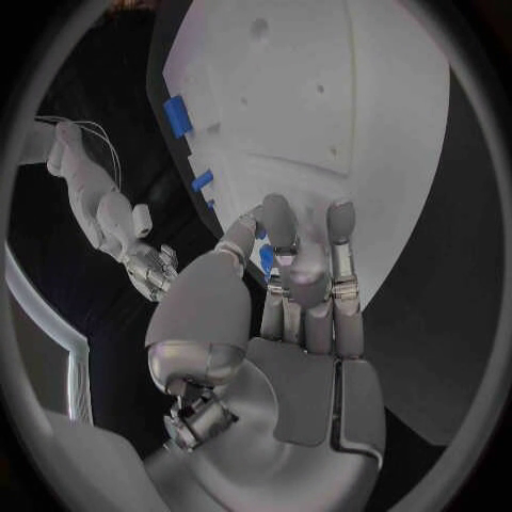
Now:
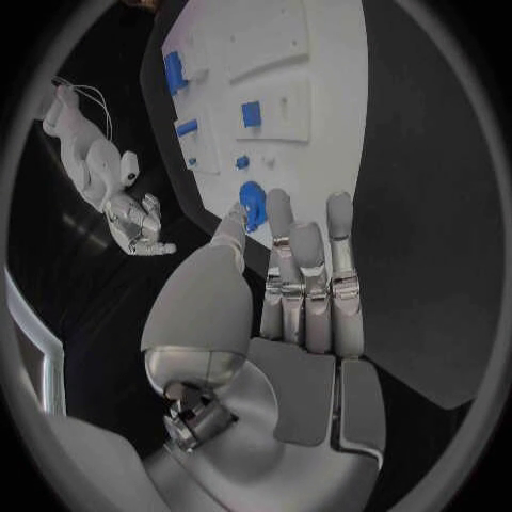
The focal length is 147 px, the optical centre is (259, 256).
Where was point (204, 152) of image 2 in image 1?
[220, 199]
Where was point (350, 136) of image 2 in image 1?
[378, 267]
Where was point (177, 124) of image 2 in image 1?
[190, 161]
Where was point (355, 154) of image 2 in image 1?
[379, 282]
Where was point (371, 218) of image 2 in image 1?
[382, 322]
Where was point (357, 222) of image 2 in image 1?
[369, 318]
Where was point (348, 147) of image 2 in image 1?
[373, 275]
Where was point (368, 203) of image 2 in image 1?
[382, 312]
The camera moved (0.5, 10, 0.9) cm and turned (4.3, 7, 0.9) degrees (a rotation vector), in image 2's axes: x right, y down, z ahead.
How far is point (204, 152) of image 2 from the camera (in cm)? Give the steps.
In image 1: (220, 199)
Lens distortion: too large to triangulate
Depth by eye: about 24.4 cm
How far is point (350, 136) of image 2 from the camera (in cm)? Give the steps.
In image 1: (378, 267)
Lens distortion: too large to triangulate
Depth by eye: about 9.9 cm
